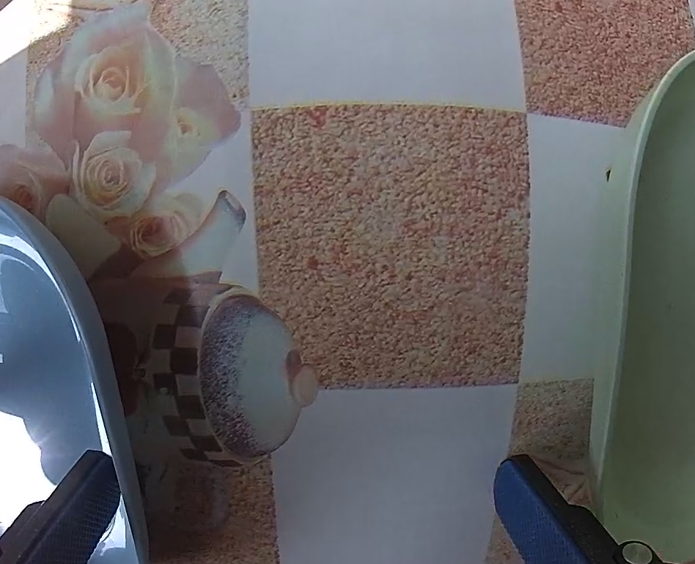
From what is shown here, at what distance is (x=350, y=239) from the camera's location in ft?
0.29

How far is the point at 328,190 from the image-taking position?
0.09m

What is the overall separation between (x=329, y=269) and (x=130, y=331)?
4.6 cm

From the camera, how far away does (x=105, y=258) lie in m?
0.09

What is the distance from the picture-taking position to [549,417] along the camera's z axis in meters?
0.10

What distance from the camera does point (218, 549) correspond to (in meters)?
0.10

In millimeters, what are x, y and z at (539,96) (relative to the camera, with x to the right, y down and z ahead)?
(41, -40, 84)

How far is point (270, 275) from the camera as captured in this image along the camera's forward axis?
0.296 ft

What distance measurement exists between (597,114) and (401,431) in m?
0.08

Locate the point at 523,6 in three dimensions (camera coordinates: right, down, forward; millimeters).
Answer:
(40, -61, 80)

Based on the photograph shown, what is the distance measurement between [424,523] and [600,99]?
0.11 m

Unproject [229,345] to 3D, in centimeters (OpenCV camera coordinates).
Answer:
(-2.5, 1.3, 9.3)

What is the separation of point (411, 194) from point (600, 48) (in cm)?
5.9

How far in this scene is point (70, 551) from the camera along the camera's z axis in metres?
0.07

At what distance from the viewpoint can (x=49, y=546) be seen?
5.9cm

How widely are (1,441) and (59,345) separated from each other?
0.04m

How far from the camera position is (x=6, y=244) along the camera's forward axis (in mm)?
86
